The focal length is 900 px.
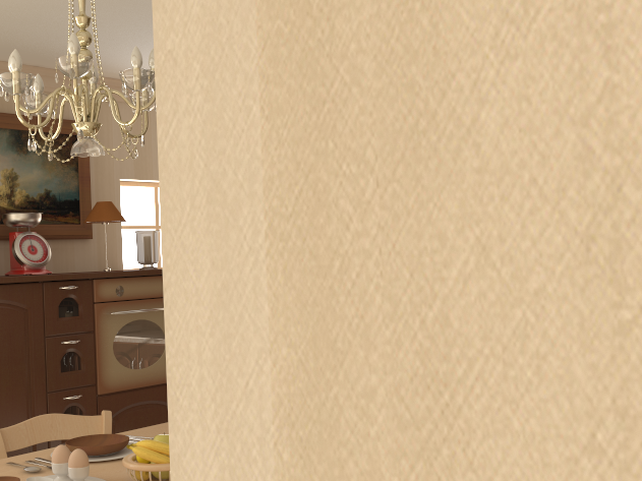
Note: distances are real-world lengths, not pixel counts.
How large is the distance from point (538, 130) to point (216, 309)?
0.13 m

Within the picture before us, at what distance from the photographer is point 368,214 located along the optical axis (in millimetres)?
273

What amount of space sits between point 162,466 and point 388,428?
223 cm

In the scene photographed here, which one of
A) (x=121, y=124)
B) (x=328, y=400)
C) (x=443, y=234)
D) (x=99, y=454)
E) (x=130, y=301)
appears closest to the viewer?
(x=443, y=234)

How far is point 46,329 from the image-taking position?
438 cm

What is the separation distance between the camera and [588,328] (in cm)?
23

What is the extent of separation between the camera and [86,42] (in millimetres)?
2602

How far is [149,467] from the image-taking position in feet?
7.81

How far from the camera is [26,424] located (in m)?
3.21

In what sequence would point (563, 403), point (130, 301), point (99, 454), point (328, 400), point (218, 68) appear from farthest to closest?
point (130, 301), point (99, 454), point (218, 68), point (328, 400), point (563, 403)

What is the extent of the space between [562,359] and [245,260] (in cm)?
11

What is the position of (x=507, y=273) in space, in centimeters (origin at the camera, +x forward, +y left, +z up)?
(24, -5, -1)

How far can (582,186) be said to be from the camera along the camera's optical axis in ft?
0.76

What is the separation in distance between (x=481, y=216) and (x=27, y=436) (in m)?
3.23

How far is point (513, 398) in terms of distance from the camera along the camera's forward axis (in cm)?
24

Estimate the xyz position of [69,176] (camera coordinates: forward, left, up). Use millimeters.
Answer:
(5085, 1437, 367)

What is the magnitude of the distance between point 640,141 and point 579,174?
0.02 m

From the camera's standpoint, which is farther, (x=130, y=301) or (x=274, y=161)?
(x=130, y=301)

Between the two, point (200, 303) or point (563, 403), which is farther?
point (200, 303)

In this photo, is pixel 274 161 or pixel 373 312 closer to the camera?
pixel 373 312

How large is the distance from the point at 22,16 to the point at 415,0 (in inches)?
158

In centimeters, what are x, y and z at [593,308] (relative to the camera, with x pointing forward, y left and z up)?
(23, -7, -2)

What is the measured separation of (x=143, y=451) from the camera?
240 centimetres
